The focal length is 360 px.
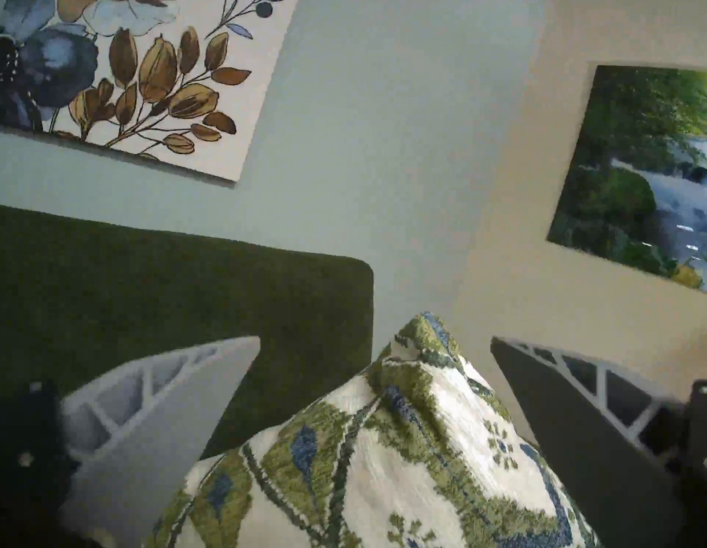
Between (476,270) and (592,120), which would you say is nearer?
(592,120)

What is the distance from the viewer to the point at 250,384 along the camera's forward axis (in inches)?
24.83

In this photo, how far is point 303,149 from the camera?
1.006m

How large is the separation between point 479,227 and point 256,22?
1.316 meters

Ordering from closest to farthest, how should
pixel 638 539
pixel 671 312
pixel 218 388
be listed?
pixel 638 539
pixel 218 388
pixel 671 312

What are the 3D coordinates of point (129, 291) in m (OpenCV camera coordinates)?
(-0.337, 0.029, 0.521)

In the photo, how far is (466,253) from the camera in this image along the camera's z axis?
170.6 cm

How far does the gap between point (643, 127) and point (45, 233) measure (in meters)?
1.784

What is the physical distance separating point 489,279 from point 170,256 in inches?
56.49

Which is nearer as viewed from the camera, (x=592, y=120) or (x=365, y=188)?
(x=365, y=188)

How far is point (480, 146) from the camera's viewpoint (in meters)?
1.488

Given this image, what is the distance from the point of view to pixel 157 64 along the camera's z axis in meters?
0.694

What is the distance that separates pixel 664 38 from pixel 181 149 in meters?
1.784

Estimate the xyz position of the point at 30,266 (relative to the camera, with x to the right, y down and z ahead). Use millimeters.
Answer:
(-444, -5, 435)

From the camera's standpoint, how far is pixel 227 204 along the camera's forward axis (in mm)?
936

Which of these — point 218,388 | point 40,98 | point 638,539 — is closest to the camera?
point 638,539

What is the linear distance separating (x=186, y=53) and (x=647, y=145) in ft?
5.119

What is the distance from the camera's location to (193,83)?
0.755m

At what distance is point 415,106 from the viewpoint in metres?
1.192

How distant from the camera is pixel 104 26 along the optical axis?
602 millimetres

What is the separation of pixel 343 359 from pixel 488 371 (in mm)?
1104

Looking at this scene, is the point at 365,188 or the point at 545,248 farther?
the point at 545,248

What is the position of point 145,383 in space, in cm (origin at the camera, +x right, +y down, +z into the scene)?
(-4.5, 2.4, 7.5)
